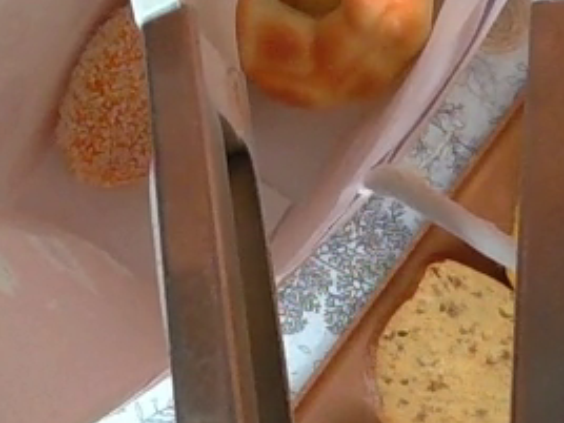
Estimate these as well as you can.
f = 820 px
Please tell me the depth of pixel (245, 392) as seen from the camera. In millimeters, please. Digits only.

86

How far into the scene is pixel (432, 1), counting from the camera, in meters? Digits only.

0.308

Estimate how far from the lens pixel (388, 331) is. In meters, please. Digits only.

0.358

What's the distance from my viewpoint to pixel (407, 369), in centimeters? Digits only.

35.6

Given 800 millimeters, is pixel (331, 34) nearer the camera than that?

Yes.

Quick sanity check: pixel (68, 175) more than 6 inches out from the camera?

Yes.

